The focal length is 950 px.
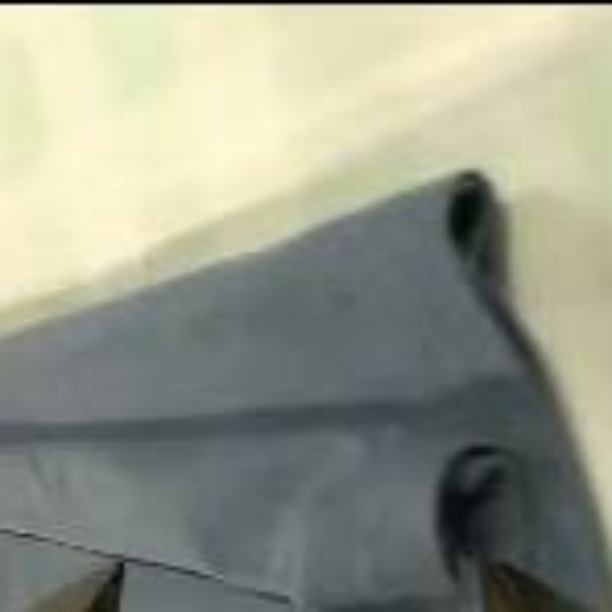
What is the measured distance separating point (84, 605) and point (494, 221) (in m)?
0.12

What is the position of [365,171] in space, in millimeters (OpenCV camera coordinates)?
(14, -32, 230)

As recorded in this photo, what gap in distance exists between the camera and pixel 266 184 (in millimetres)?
256

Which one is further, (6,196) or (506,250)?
(6,196)

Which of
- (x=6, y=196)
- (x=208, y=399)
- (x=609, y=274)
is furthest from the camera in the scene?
(x=6, y=196)

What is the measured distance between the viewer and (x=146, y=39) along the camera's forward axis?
0.28m

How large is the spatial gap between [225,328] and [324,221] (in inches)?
1.62

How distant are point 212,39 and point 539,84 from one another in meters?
0.10

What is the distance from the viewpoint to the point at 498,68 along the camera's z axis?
0.646 feet

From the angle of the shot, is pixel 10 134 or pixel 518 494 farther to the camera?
pixel 10 134

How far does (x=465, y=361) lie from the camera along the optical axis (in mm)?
209

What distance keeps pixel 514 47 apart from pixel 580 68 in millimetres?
15

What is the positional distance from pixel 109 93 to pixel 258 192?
7.1cm

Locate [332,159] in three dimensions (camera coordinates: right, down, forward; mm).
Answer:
(7, -36, 236)

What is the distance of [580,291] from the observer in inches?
7.64

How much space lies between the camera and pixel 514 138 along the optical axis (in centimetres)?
19.8

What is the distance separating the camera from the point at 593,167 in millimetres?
187

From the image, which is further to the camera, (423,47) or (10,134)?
(10,134)

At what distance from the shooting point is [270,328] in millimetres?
245

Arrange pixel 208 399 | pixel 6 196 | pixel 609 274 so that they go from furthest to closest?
pixel 6 196
pixel 208 399
pixel 609 274

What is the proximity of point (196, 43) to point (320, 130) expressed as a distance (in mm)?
50

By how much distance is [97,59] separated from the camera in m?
0.30

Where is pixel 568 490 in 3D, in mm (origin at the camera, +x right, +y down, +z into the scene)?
(57, 40, 203)
